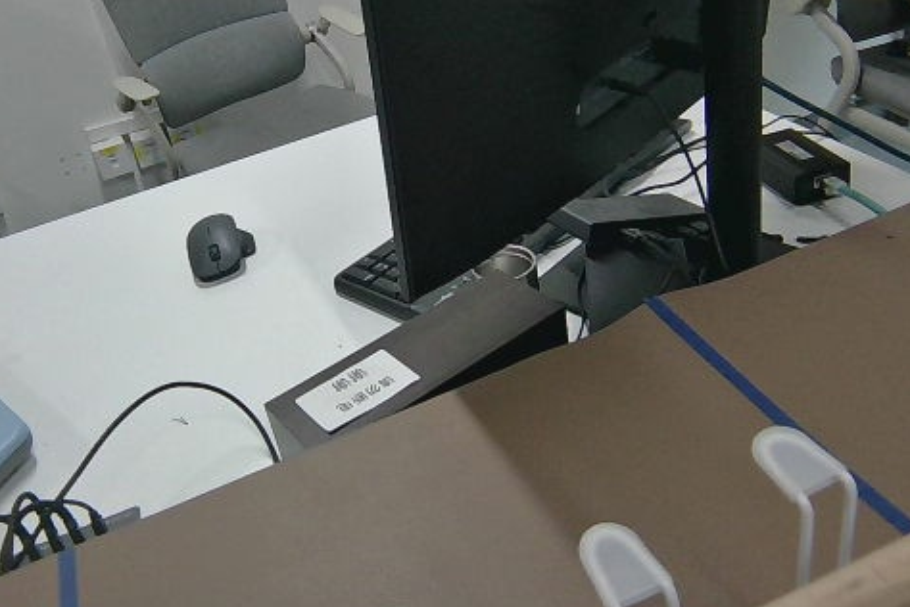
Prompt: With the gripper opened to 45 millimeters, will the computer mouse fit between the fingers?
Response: no

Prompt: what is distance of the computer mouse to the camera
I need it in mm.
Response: ~941 millimeters

